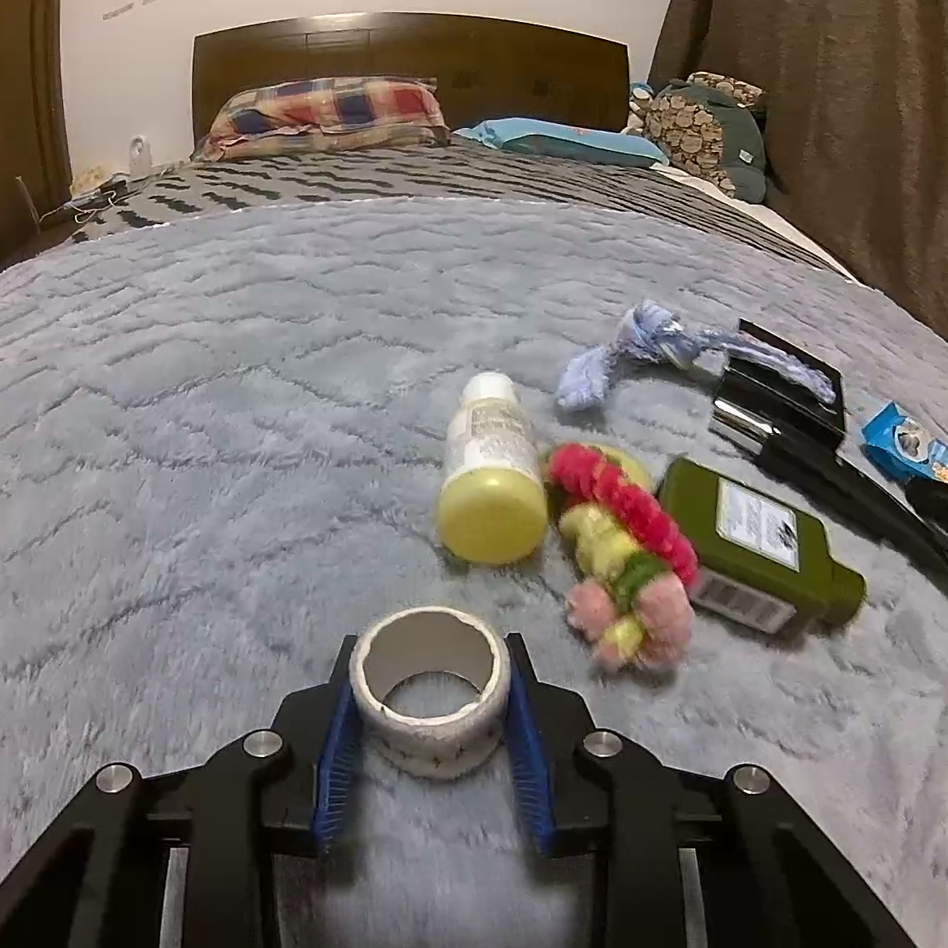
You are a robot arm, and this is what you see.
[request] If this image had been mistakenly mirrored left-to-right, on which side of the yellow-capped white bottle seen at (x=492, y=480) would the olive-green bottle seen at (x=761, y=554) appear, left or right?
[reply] Left.
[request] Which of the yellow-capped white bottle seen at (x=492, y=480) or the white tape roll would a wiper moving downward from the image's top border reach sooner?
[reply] The yellow-capped white bottle.
